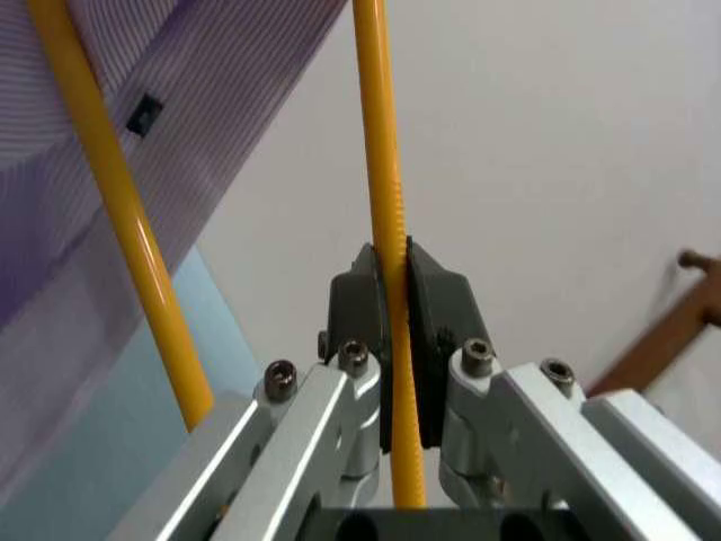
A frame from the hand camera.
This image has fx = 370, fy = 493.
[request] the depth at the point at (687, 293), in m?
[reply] approx. 0.601 m
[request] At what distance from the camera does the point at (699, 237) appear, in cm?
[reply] approx. 60.5 cm
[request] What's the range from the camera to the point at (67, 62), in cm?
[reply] approx. 12.6 cm
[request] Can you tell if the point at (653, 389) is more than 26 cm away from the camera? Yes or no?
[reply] yes
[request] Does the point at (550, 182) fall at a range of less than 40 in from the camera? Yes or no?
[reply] yes
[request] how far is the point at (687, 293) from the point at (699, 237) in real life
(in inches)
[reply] approx. 2.9 in
